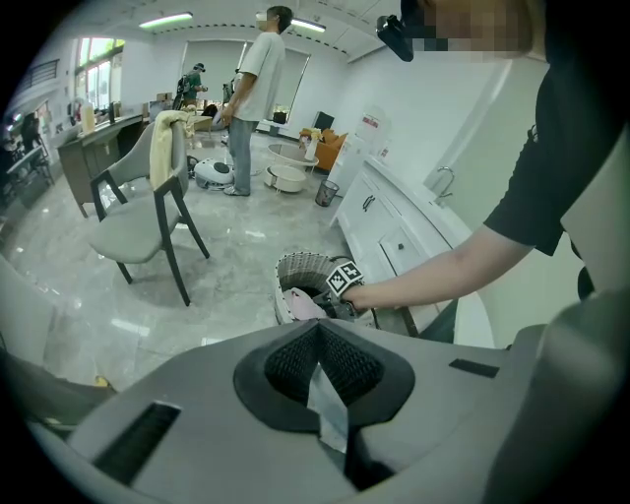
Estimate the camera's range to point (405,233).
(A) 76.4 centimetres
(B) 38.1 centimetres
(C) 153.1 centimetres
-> (A)
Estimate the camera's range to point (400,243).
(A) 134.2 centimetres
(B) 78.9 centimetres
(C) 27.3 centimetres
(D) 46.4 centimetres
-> (B)
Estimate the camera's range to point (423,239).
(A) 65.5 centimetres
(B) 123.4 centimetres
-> (A)
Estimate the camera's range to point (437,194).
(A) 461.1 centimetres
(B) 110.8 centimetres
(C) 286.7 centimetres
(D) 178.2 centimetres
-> (B)
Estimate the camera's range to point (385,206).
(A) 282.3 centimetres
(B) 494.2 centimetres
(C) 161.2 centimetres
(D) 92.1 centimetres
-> (D)
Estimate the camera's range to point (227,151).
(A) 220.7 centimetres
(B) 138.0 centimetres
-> (A)
